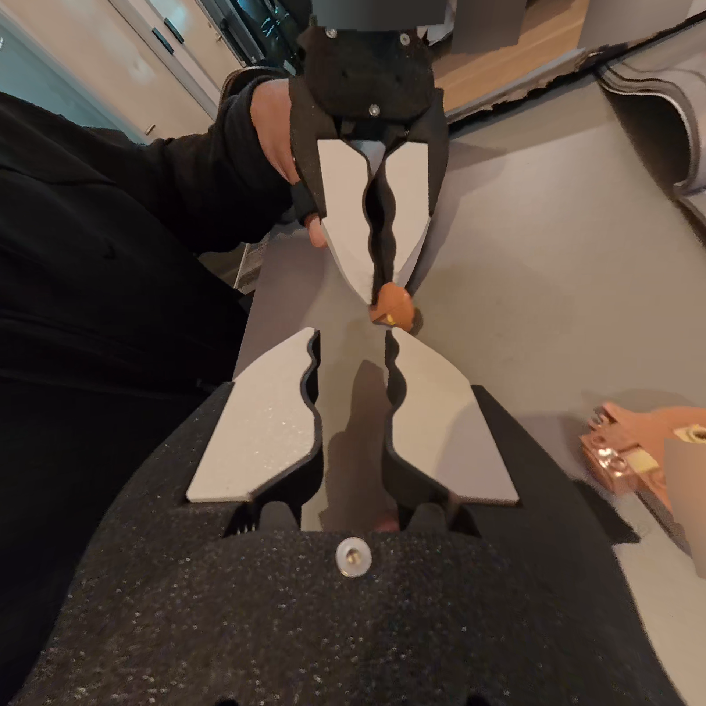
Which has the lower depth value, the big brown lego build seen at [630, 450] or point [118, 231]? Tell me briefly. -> That's the big brown lego build seen at [630, 450].
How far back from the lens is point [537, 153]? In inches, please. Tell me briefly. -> Approximately 7.7 inches.
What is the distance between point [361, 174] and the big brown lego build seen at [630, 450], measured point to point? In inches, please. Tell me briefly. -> Just about 6.8 inches.
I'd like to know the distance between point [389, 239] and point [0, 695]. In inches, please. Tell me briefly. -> Somewhere around 11.2 inches.
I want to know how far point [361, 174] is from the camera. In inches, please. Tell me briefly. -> It's about 6.5 inches away.
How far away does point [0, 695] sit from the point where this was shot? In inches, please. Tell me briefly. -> The camera is 5.1 inches from point [0, 695].
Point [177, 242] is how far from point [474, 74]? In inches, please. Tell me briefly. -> Around 12.9 inches, point to point.
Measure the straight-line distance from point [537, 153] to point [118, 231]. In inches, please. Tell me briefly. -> approx 12.3 inches
